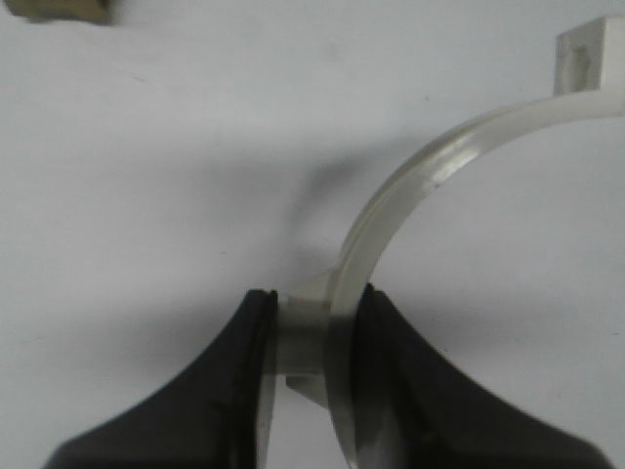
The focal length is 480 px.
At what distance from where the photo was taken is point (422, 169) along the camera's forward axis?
109 mm

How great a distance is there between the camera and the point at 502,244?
0.218 metres

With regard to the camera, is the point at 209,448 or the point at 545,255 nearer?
the point at 209,448

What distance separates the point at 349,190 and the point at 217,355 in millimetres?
129

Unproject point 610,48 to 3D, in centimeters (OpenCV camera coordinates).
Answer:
(6.5, -3.6, 10.6)

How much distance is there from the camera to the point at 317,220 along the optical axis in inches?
8.08

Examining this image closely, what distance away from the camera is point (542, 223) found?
0.221 meters

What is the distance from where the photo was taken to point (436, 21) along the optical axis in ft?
0.702

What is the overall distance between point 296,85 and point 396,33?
5.1cm

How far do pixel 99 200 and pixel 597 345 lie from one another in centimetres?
22.9

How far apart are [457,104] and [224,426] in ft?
0.613

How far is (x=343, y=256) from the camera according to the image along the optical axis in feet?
0.386

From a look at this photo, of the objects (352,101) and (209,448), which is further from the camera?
(352,101)

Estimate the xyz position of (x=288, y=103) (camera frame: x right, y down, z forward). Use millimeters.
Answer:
(-11, -47, 204)

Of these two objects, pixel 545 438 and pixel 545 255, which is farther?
pixel 545 255

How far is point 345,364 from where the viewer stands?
0.380 ft

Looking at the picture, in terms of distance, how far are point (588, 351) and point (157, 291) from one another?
0.195 metres

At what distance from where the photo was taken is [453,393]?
0.074m

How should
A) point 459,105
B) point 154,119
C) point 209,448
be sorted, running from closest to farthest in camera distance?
point 209,448 → point 154,119 → point 459,105

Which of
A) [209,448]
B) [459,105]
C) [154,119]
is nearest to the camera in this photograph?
[209,448]

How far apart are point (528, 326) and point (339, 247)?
95mm

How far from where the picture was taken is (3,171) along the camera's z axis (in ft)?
0.611

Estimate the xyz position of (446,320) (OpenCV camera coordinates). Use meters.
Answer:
(0.059, 0.048, 0.214)
